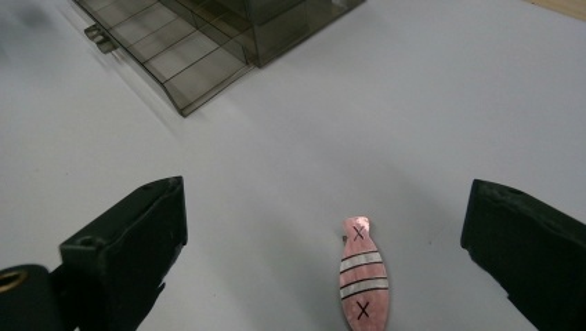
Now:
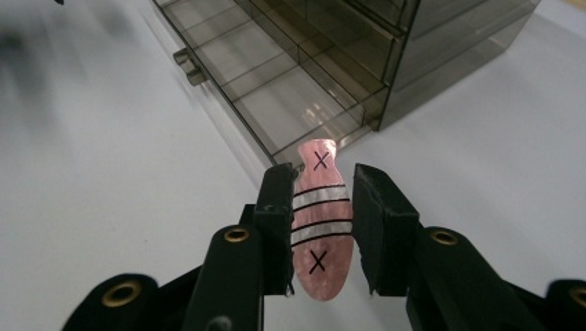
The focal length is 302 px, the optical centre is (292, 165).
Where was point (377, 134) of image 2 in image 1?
[262, 70]
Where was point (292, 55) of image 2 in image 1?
[193, 23]
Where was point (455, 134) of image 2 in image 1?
[325, 62]
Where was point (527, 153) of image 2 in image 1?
[379, 68]
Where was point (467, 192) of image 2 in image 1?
[332, 100]
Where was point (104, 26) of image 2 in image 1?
[22, 21]
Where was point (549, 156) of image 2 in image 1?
[395, 67]
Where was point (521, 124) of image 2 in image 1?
[376, 49]
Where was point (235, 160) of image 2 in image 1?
[144, 105]
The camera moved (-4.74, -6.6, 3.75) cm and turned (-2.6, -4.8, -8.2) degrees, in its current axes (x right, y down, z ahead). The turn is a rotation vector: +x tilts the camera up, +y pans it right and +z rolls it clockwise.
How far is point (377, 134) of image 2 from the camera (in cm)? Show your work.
Same point in image 1: (262, 70)
Lens distortion: small
With the camera's turn undone = (262, 70) rotated by (2.6, 4.8, 8.2) degrees = (302, 53)
Disparity in y = 53 - 134 = -81 px
Pixels from centre = 53 - 165 = -112 px
Depth = (focal length * move down - pixels from centre * move ahead) / disparity = (302 * (-6.6) - (-112) * 3.75) / (-81) = (-1993.2 - (-420)) / (-81) = -1573.2 / (-81) = 19.4 cm
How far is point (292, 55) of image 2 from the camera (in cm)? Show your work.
Same point in image 1: (193, 23)
Lens distortion: small
With the camera's turn undone = (193, 23) rotated by (2.6, 4.8, 8.2) degrees = (240, -2)
Disparity in y = -2 - 55 = -57 px
Pixels from centre = -2 - 165 = -167 px
Depth = (focal length * move down - pixels from centre * move ahead) / disparity = (302 * (-6.6) - (-167) * 3.75) / (-57) = (-1993.2 - (-626.25)) / (-57) = -1366.95 / (-57) = 24.0 cm
